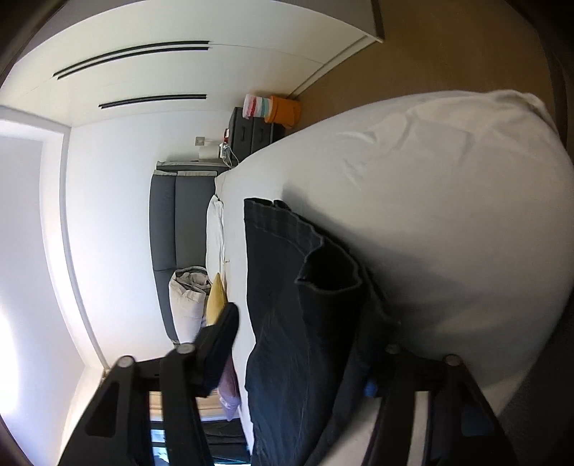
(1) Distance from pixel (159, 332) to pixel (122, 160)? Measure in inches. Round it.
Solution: approx. 73 inches
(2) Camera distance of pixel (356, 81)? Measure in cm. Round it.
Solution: approx. 81 centimeters
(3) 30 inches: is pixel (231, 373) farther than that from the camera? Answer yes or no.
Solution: yes
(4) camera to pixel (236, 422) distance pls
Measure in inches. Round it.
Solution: approx. 65 inches
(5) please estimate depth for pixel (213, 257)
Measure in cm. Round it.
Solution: approx. 155 centimeters
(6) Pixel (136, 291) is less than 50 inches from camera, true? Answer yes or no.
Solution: no
